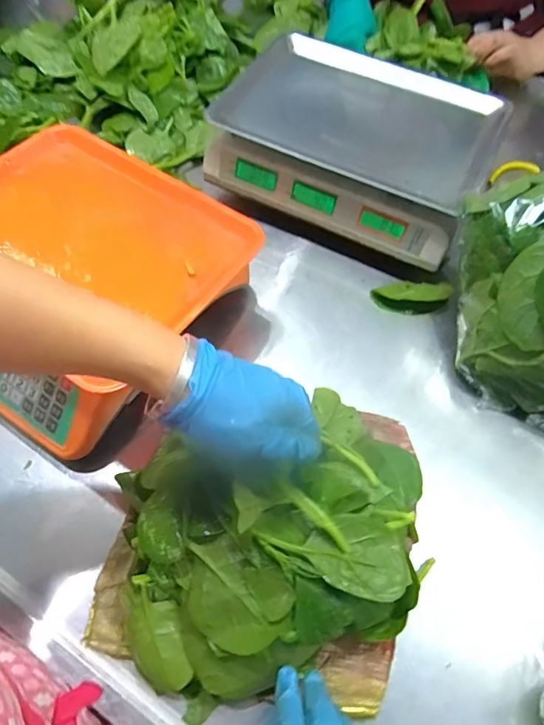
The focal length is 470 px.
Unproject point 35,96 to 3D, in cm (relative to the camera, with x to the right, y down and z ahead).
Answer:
(-36.9, -41.6, 72.7)

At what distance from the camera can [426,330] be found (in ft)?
1.904

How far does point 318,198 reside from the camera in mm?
581

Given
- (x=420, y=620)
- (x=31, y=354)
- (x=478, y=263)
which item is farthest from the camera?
(x=478, y=263)

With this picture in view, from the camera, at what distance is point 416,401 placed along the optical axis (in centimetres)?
52.9

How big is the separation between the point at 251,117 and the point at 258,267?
0.194m

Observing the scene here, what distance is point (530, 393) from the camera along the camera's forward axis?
1.618ft

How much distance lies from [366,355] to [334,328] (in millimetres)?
51

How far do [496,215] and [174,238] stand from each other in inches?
12.83

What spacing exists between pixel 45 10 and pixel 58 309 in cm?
97.9

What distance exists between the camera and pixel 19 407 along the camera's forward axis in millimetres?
460

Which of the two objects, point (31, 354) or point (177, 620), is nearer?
point (31, 354)

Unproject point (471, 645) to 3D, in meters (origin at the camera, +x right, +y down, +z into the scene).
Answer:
(0.176, 0.249, 0.410)

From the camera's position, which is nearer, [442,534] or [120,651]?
[120,651]

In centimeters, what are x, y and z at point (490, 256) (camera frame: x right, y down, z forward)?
(22.2, -10.8, 47.4)

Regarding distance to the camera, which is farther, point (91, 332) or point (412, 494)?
point (412, 494)

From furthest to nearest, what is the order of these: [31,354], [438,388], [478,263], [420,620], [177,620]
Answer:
[438,388], [478,263], [420,620], [177,620], [31,354]

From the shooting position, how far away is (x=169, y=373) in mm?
268

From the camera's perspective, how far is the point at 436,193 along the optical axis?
0.551 m

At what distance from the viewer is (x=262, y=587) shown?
352 mm

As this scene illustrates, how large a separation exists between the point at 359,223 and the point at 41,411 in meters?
0.420

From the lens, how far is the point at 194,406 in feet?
0.882

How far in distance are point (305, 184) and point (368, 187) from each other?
0.258ft
